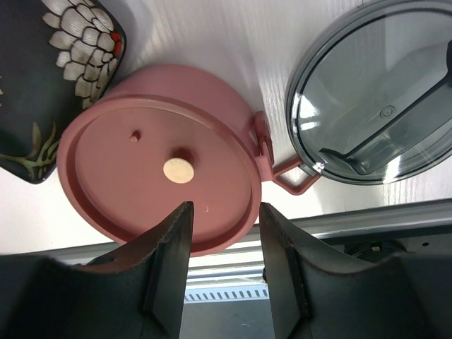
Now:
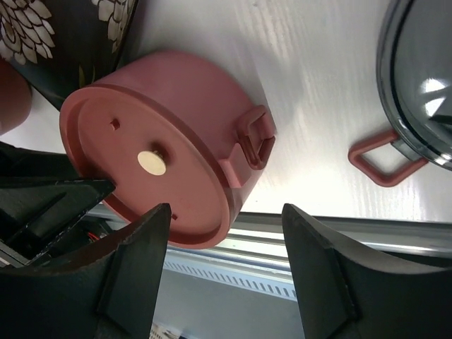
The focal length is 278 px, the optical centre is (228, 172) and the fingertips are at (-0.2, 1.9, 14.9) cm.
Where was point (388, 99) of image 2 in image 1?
[294, 135]
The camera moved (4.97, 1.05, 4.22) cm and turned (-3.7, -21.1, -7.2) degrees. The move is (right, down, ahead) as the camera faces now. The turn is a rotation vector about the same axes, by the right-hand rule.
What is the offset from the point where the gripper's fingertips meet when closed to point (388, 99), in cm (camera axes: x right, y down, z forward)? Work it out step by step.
In image 1: (294, 135)
Lens distortion: small
Without the rotation = (294, 135) rotated by (3.7, 21.1, 7.2) degrees = (427, 125)
Disparity in x = 427 - 388 = 39 px
Pixels from centre = 427 - 228 = 199 px
Depth = (focal length · move right - pixels from centre · move ahead) / disparity = (278 · 4.97 - 199 · 4.22) / 39 = (1381.66 - 839.78) / 39 = 541.88 / 39 = 13.9 cm
Right of the camera ≈ 8.2 cm
Down from the camera ≈ -3.7 cm
Offset = (right, down, depth) - fingertips = (8.2, -3.7, 13.9) - (-0.2, 1.9, 14.9) = (8.4, -5.6, -1.0) cm
Is that point where the fingertips would close? no
